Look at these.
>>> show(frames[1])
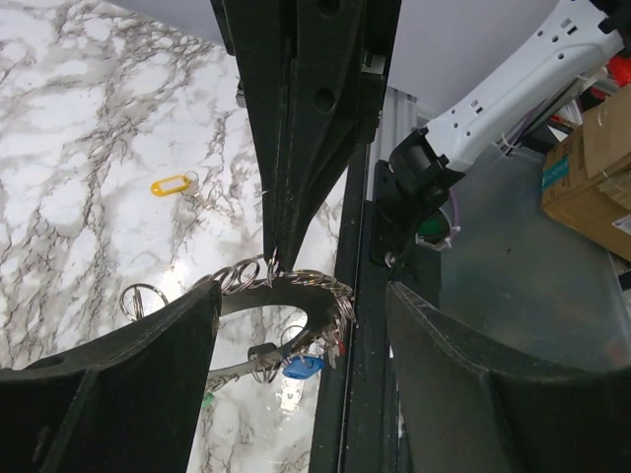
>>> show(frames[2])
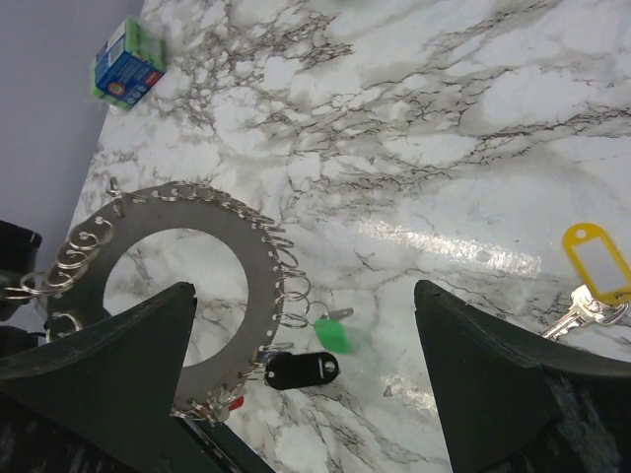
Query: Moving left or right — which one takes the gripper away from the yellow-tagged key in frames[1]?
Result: right
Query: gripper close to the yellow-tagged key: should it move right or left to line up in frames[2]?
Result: right
